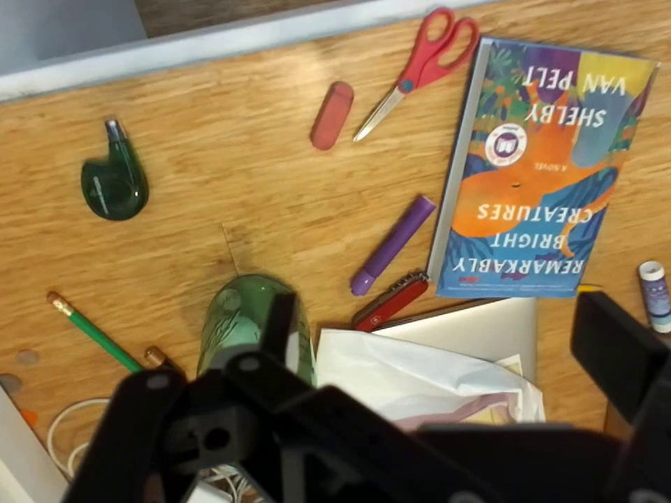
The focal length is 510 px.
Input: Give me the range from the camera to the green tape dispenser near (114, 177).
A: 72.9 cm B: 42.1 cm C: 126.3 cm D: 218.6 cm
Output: B
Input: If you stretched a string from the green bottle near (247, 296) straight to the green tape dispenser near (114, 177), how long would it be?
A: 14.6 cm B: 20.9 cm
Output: A
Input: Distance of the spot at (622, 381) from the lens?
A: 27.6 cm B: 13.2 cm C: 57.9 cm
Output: B
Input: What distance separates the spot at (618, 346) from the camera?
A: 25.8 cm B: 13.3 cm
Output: B
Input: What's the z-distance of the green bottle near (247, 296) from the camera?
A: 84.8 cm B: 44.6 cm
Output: B
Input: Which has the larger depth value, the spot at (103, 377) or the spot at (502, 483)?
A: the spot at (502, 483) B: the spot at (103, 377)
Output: B
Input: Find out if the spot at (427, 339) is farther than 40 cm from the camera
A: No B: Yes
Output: B
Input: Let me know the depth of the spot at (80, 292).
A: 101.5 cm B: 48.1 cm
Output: B
